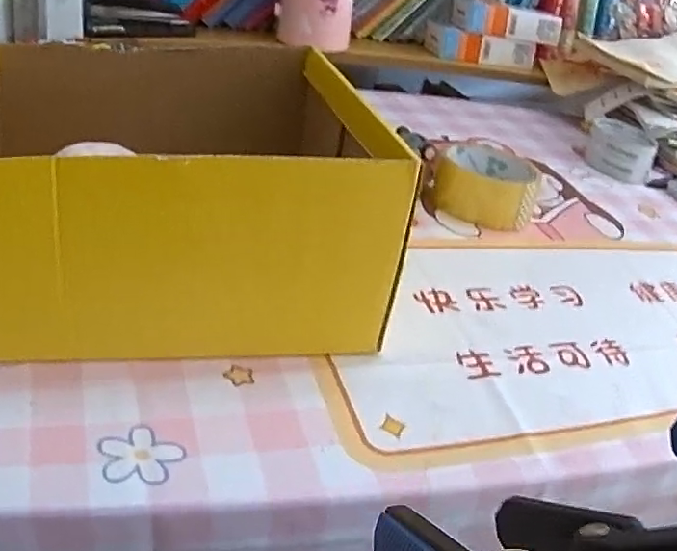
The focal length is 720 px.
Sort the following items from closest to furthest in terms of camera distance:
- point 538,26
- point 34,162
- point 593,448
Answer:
point 34,162 → point 593,448 → point 538,26

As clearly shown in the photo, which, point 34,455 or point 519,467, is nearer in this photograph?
point 34,455

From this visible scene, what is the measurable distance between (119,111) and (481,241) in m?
0.286

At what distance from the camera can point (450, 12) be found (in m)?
0.900

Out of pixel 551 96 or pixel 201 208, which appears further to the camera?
pixel 551 96

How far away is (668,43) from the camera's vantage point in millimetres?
901

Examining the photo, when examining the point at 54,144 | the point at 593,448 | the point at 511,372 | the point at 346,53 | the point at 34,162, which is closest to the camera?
the point at 34,162

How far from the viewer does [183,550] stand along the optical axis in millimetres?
302

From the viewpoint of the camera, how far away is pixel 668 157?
80.4 centimetres

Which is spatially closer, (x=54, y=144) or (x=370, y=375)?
(x=370, y=375)

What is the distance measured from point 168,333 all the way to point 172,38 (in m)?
0.533

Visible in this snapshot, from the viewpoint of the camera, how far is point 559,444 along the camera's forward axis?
14.54 inches

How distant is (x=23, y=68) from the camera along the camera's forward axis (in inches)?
17.93

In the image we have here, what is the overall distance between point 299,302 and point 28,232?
140mm

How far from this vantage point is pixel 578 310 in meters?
0.491

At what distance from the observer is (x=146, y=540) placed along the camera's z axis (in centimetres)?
29.3

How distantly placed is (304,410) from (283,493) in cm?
5.6

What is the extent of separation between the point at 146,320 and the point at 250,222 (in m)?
0.074

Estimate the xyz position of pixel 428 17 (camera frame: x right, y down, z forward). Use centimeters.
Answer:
(12.8, -33.7, 90.4)

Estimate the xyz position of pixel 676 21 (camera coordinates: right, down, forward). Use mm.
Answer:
(526, -384, 958)

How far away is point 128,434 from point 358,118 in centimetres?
22.0

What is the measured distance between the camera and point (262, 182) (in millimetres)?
324

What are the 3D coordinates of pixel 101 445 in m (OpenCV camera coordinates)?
(-0.107, 0.078, 0.310)
